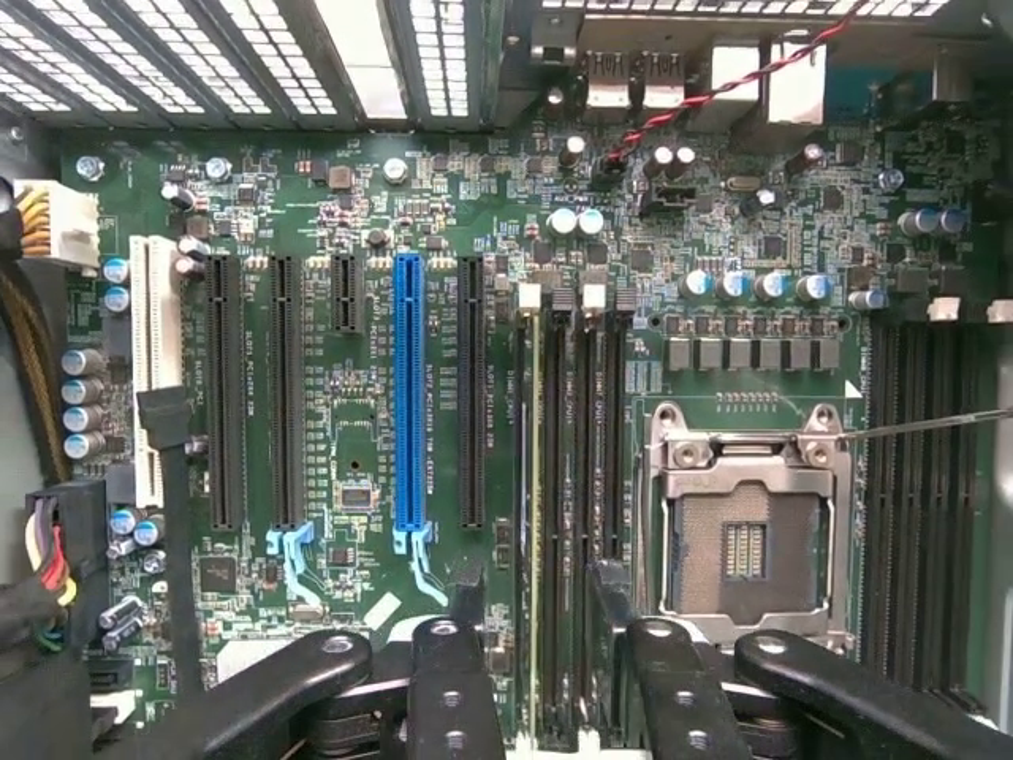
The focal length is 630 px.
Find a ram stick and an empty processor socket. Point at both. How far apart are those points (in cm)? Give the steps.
Ram stick: at (535, 491), depth: about 21.0 cm
Empty processor socket: at (744, 539), depth: about 21.7 cm
Offset in the image plane: about 7.6 cm
Depth offset = 21.7 - 21.0 = 0.7 cm
Straight-line distance = sqrt(offset in the image plane^2 + depth offset^2) = sqrt(7.6^2 + 0.7^2) = 7.6 cm
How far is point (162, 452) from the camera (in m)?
0.189
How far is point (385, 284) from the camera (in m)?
0.210
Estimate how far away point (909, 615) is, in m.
0.221
